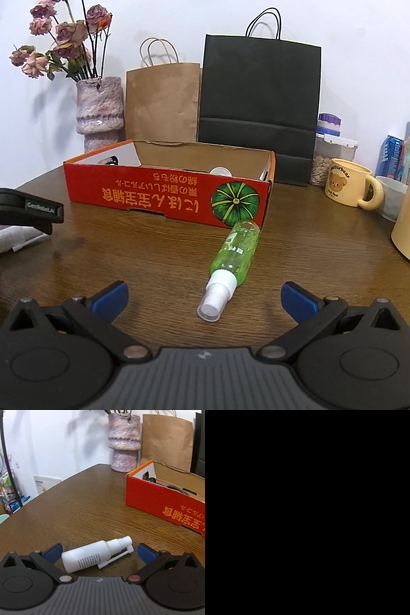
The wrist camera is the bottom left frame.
| distance from camera to the white spray bottle seen at (88, 557) | 13 cm |
| the spot at pixel (42, 453)/the spot at pixel (48, 435) farther from lens | the spot at pixel (42, 453) |
| the spot at pixel (56, 527) camera range | 22 cm |
| the spot at pixel (169, 436) depth (from camera) | 32 cm |
| spatial distance the white spray bottle seen at (88, 557) to the spot at pixel (48, 435) | 88 cm |
| line length the spot at pixel (162, 496) to the spot at pixel (94, 481) | 24 cm |
| depth at the spot at pixel (162, 496) | 20 cm |
| less depth (the spot at pixel (94, 481) vs the spot at pixel (23, 435)) | the spot at pixel (94, 481) |
